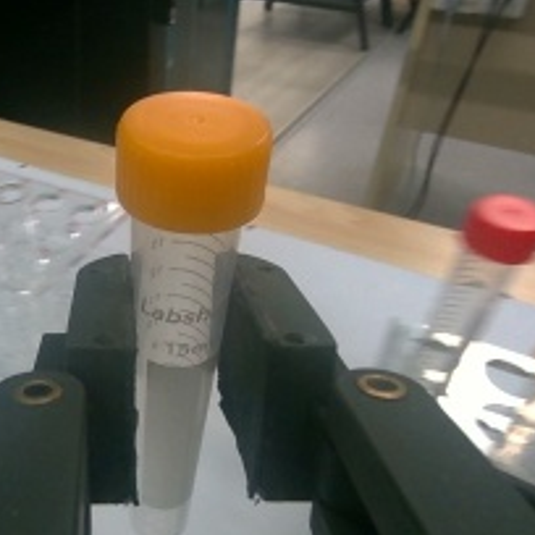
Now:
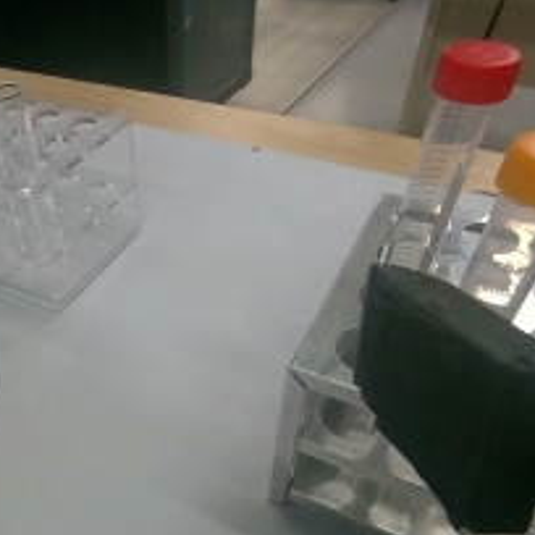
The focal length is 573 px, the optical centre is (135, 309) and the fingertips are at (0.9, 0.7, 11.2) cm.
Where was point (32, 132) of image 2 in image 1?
[32, 220]
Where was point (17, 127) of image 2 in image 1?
[15, 212]
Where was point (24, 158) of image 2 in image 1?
[24, 254]
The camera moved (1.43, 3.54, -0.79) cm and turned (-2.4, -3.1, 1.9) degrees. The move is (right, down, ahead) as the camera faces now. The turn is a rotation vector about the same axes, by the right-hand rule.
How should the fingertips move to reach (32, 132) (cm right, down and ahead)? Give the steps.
Same point in image 1: (32, 220)
Lens distortion: small
Without the rotation = (32, 220) rotated by (2.4, 3.1, -1.9) degrees = (60, 199)
Shift in y = 199 - 132 = 67 px
Pixels from centre = 199 - 309 = -110 px
Depth = (focal length * move down - pixels from centre * move ahead) / shift = (573 * 3.54 - (-110) * (-0.79)) / 67 = (2028.42 - 86.9) / 67 = 1941.52 / 67 = 29.0 cm
Right of the camera = (x - centre x) * depth / focal length = (32 - 135) * 29.0 / 573 = -5.2 cm
Down from the camera = (y - centre y) * depth / focal length = (132 - 309) * 29.0 / 573 = -9.0 cm
Offset = (right, down, depth) - fingertips = (-5.2, -9.0, 29.0) - (0.9, 0.7, 11.2) = (-6.1, -9.7, 17.8) cm
Would the fingertips close on that exact spot? no
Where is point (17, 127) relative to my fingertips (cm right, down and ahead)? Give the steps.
Same point in image 1: (15, 212)
Lens distortion: small
Without the rotation = (15, 212) rotated by (2.4, 3.1, -1.9) degrees = (43, 192)
Shift in y = 192 - 127 = 65 px
Pixels from centre = 192 - 309 = -117 px
Depth = (focal length * move down - pixels from centre * move ahead) / shift = (573 * 3.54 - (-117) * (-0.79)) / 65 = (2028.42 - 92.43) / 65 = 1935.99 / 65 = 29.8 cm
Right of the camera = (x - centre x) * depth / focal length = (17 - 135) * 29.8 / 573 = -6.1 cm
Down from the camera = (y - centre y) * depth / focal length = (127 - 309) * 29.8 / 573 = -9.5 cm
Offset = (right, down, depth) - fingertips = (-6.1, -9.5, 29.8) - (0.9, 0.7, 11.2) = (-7.0, -10.2, 18.6) cm
Would the fingertips close on that exact spot? no
